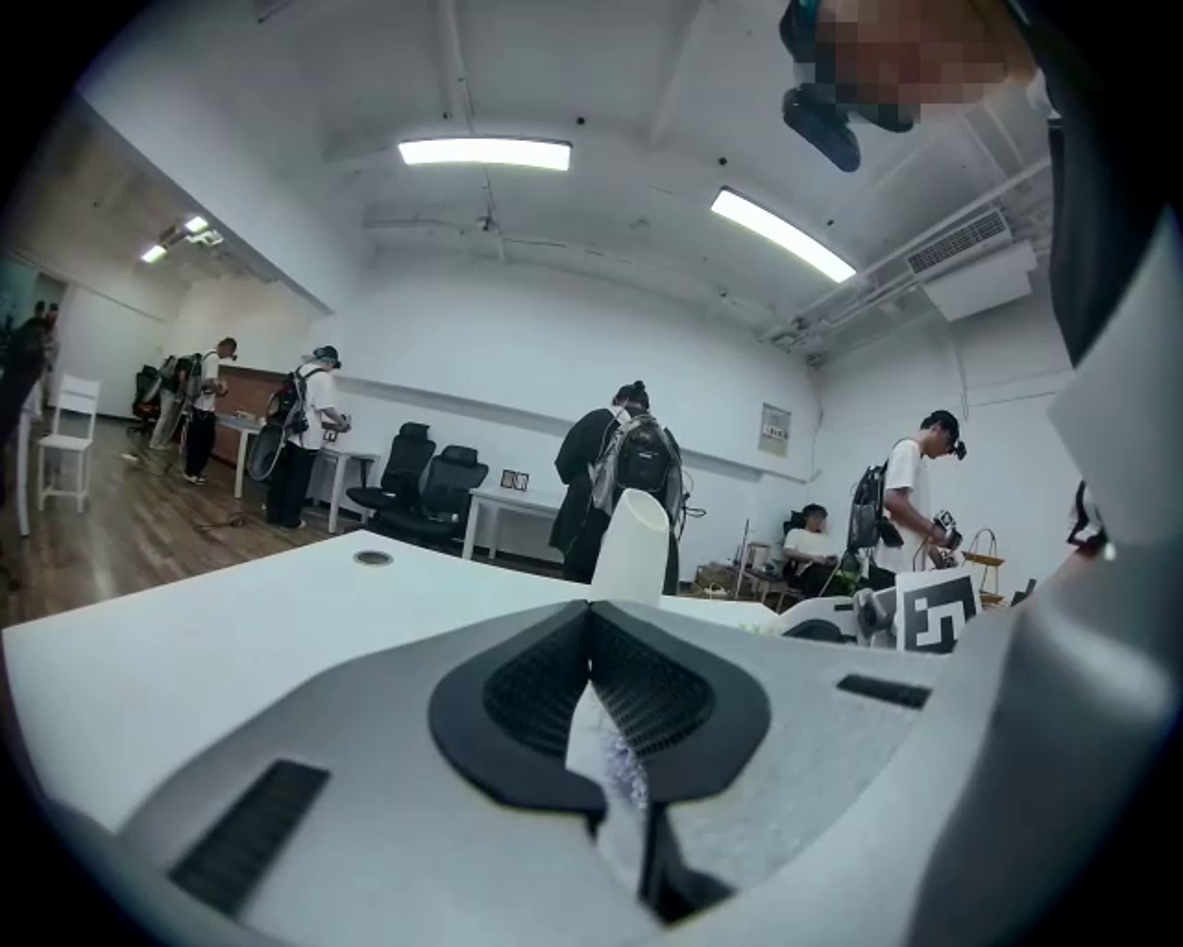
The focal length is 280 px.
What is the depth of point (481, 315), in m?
2.50
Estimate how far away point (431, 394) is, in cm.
251.7
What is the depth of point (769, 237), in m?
1.36
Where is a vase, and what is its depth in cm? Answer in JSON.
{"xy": [636, 546], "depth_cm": 25.2}
